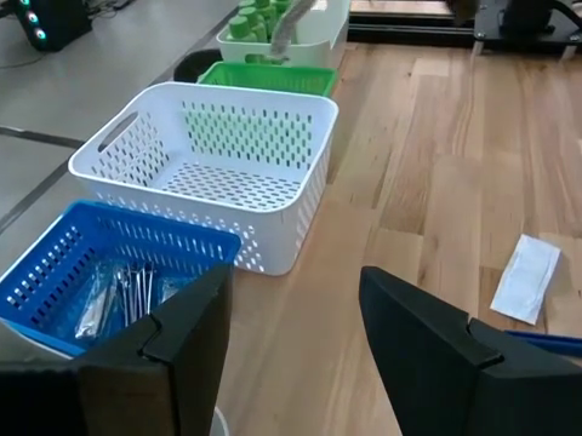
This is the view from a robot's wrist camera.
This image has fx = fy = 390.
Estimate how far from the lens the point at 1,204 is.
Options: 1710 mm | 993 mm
1710 mm
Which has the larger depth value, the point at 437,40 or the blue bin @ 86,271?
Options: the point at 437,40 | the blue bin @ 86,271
the point at 437,40
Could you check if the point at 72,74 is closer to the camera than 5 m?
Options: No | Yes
Yes
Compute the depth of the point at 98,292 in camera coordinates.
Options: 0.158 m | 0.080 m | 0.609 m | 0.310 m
0.310 m
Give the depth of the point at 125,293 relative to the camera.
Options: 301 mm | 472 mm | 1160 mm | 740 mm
301 mm
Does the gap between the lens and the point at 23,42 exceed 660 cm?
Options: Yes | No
No
